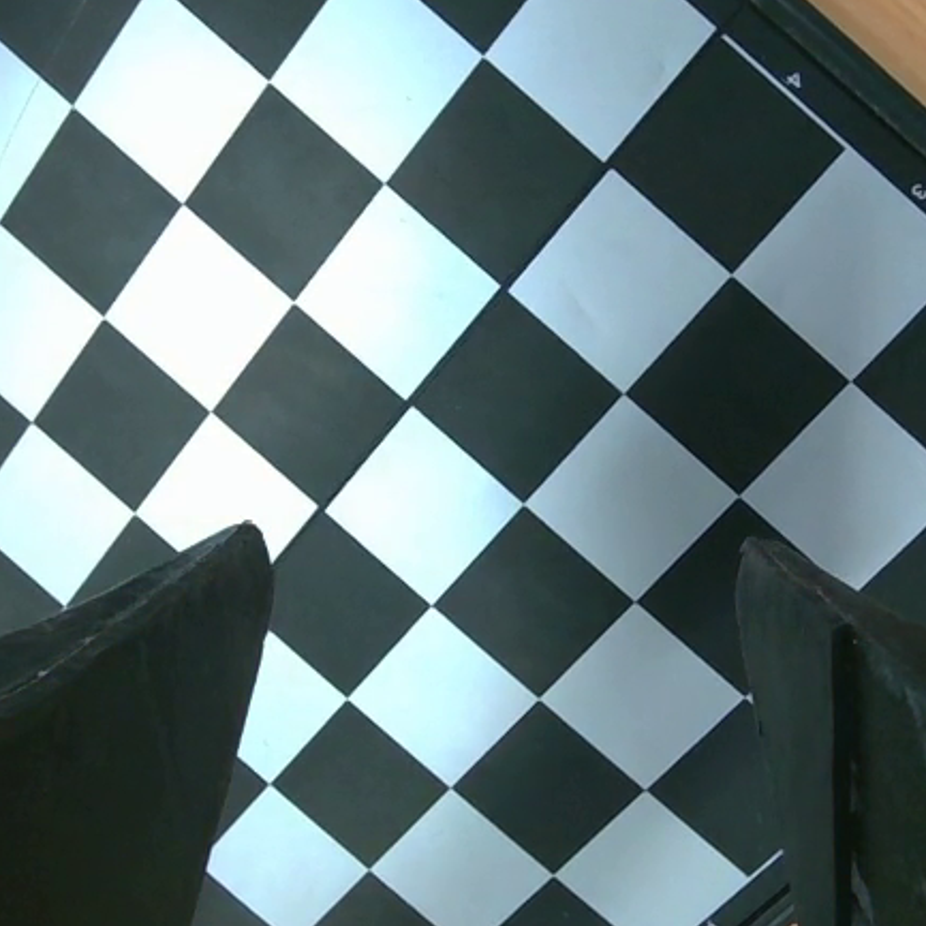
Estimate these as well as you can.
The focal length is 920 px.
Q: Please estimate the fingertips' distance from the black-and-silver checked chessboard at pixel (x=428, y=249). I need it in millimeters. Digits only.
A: 90
